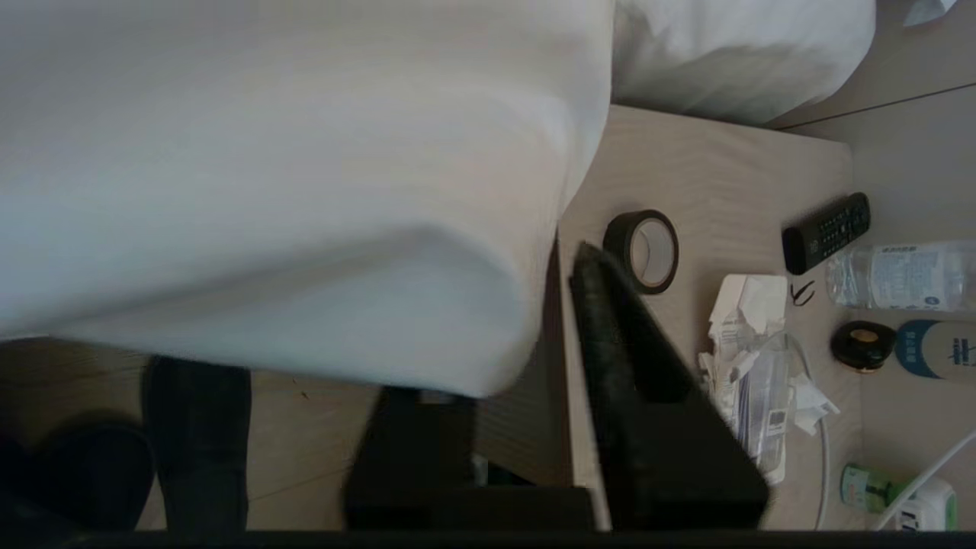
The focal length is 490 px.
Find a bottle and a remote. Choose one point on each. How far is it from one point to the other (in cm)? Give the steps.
Bottle: at (913, 277), depth ≈ 46.0 cm
Remote: at (839, 223), depth ≈ 50.1 cm
Difference in the image plane ≈ 6.9 cm
Depth difference = 50.1 - 46.0 = 4.1 cm
Distance = √(difference in the image plane² + depth difference²) = √(6.9² + 4.1²) = 8.0 cm
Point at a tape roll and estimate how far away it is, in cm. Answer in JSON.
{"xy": [638, 237], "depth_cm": 31.1}
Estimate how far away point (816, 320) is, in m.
0.508
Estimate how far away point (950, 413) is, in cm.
52.0
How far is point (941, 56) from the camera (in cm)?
50.6
